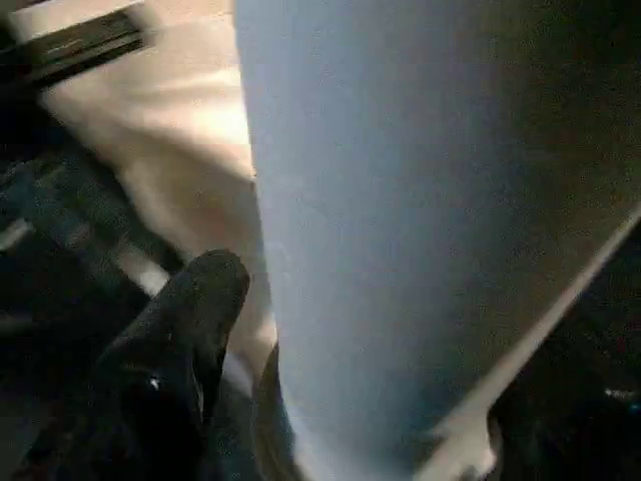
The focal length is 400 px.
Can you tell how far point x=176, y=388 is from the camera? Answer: around 68 mm
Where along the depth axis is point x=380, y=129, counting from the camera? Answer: around 41 mm
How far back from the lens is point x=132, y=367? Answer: around 67 mm
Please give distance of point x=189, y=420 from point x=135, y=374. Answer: around 13 mm
